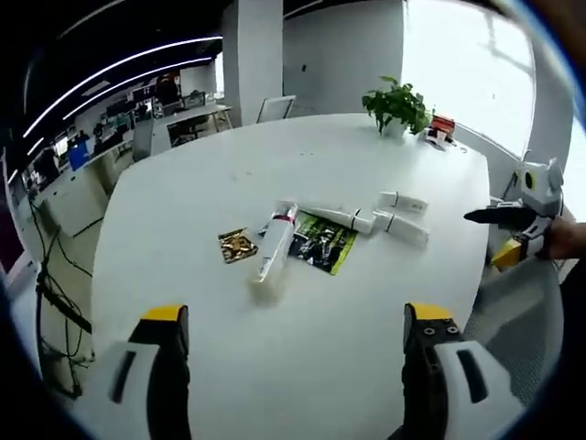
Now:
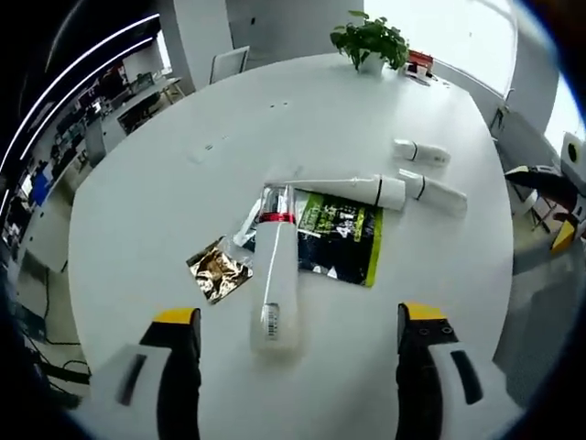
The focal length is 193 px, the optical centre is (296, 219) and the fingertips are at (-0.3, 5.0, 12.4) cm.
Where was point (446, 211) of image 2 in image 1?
[408, 240]
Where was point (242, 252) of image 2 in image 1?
[257, 238]
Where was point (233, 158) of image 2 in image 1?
[262, 183]
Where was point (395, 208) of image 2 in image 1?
[364, 232]
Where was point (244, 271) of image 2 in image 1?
[255, 249]
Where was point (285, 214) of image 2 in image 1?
[288, 217]
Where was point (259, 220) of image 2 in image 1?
[272, 218]
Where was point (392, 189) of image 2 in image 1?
[363, 219]
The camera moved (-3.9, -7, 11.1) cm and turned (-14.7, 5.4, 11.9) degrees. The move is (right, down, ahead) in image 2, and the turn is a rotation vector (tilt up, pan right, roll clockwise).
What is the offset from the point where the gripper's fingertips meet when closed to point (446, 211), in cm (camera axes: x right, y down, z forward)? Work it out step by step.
In image 1: (408, 240)
Lens distortion: too large to triangulate
Estimated depth ≈ 22.0 cm
Right of the camera ≈ 21.9 cm
Down from the camera ≈ -1.1 cm
From the fingertips = (right, down, depth) - fingertips = (21.9, -1.1, 22.0) - (-0.3, 5.0, 12.4) = (22.2, -6.1, 9.6) cm
If I closed now, would that point be between the fingertips? no
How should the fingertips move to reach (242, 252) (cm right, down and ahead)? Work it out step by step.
In image 1: (257, 238)
Lens distortion: small
Corrected for the turn = (257, 238) rotated by (14.7, -5.4, -11.9) degrees = (237, 198)
Parallax in y = 198 - 252 = -54 px
Pixels from centre = 198 - 219 = -21 px
Depth = (focal length × move down - pixels from centre × move ahead) / parallax = (193 × (-7) - (-21) × 11.1) / (-54) = (-1351 - (-233.1)) / (-54) = -1117.9 / (-54) = 20.7 cm
Right of the camera ≈ -6.1 cm
Down from the camera ≈ 3.7 cm
From the fingertips = (right, down, depth) - fingertips = (-6.1, 3.7, 20.7) - (-0.3, 5.0, 12.4) = (-5.8, -1.3, 8.3) cm
If I closed now, would that point be between the fingertips? no
